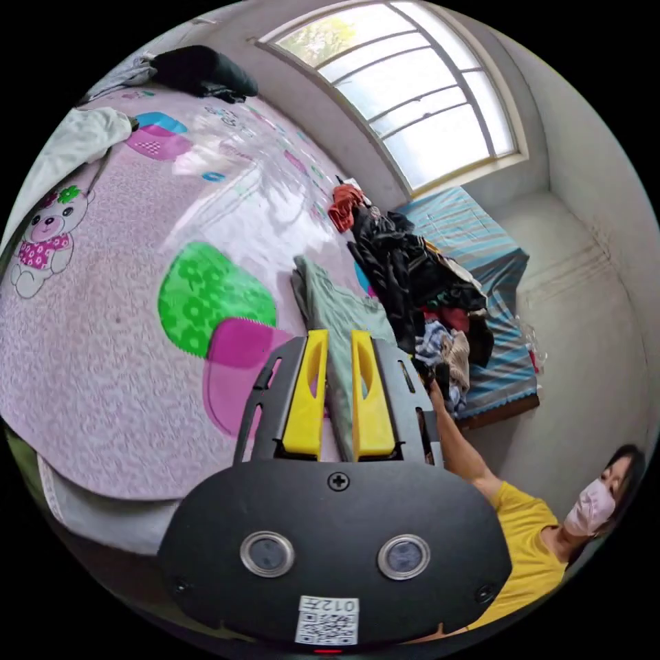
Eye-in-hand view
[INFO] the spot at (339, 214) camera depth: 71.5 centimeters
[INFO] greater camera distance (the spot at (199, 211), the spot at (404, 411)): the spot at (199, 211)
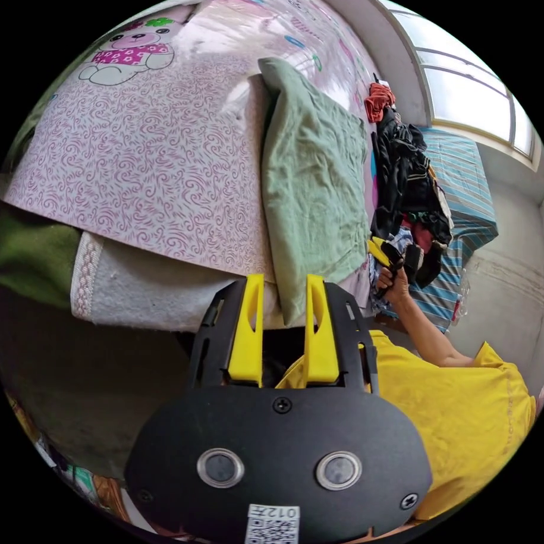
[INFO] the spot at (184, 405) camera depth: 4.3 centimeters
[INFO] greater camera distance (the spot at (315, 420), the spot at (315, 340)): the spot at (315, 340)
